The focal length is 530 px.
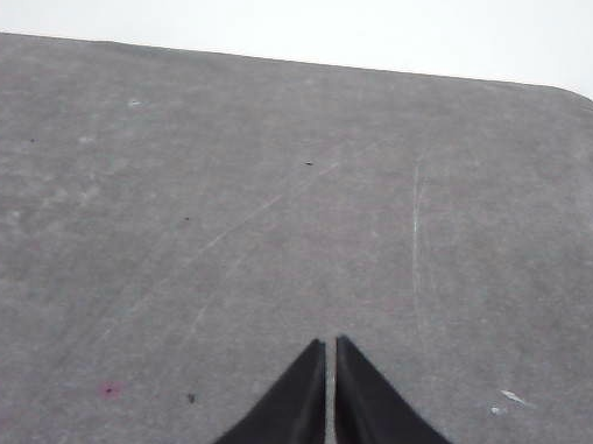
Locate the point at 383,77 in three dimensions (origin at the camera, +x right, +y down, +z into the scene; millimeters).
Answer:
(113, -187, 679)

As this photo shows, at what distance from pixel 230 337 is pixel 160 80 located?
392mm

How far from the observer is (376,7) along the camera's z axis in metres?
0.65

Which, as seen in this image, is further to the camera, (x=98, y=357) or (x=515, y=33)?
(x=515, y=33)

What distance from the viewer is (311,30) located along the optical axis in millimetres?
666

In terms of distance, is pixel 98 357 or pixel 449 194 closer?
pixel 98 357

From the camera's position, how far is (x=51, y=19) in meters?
0.67

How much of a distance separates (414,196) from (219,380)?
23.3cm

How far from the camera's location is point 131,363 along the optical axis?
0.854ft

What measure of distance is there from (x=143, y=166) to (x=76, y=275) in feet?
0.45

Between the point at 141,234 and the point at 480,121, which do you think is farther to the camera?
the point at 480,121

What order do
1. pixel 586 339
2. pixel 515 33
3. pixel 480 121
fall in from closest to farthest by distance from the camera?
pixel 586 339
pixel 480 121
pixel 515 33

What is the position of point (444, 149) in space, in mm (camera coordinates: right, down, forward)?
(144, -70, 505)

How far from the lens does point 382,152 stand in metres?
0.49

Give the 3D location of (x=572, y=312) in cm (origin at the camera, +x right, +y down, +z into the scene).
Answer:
(17.0, 5.6, 31.5)

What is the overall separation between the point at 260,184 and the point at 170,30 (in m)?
0.35

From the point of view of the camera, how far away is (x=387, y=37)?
2.191 feet

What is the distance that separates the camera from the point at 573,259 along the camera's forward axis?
36.4 cm

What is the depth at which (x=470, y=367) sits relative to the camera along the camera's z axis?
10.73 inches

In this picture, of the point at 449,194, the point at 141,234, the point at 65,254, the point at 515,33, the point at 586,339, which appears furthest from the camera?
the point at 515,33

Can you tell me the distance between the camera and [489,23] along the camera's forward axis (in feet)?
2.14

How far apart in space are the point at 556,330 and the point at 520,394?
0.203ft

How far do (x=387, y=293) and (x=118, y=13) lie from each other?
52.8cm
